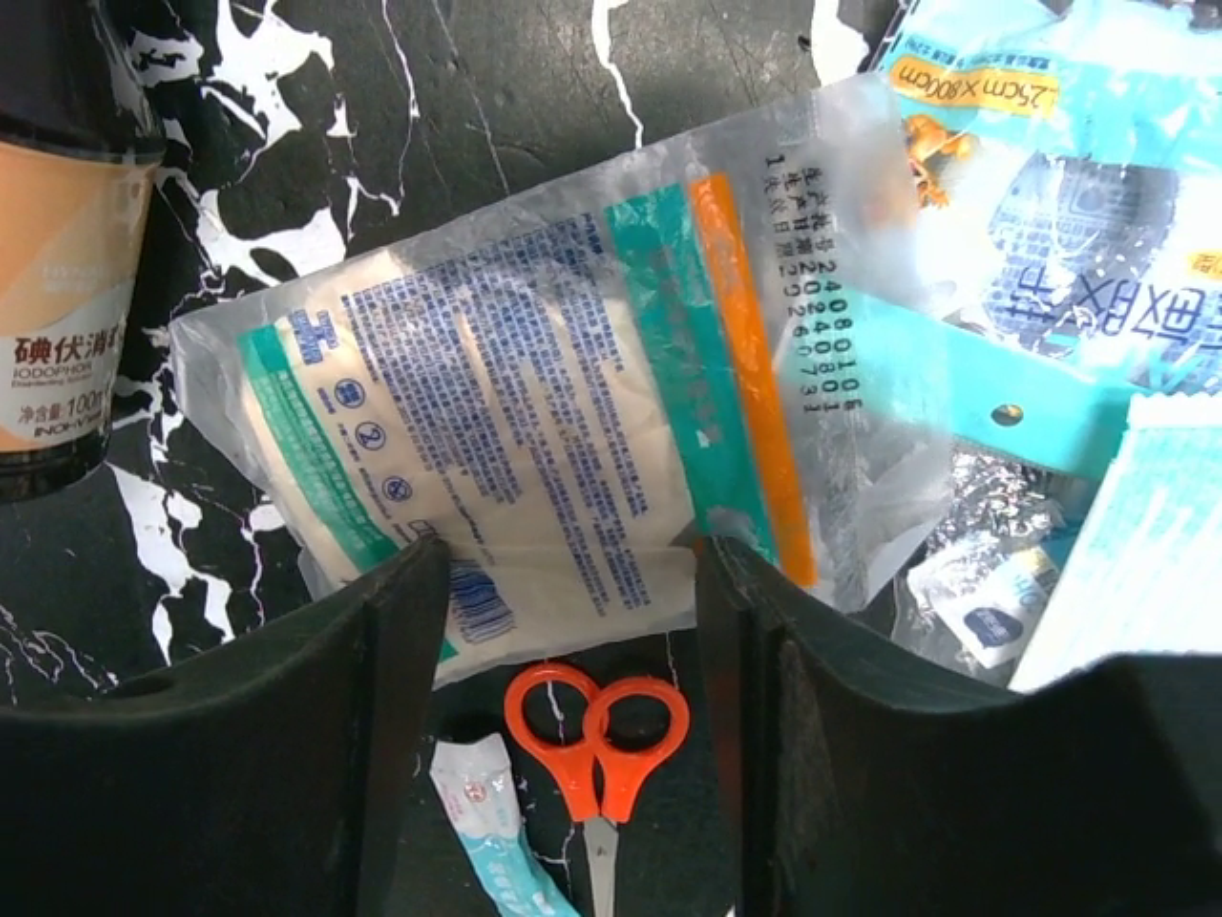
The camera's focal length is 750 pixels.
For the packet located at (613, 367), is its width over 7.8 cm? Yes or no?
yes

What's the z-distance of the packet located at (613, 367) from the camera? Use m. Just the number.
0.125

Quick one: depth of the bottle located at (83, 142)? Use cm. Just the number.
10.3

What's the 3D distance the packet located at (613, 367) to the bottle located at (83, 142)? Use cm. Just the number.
8.2

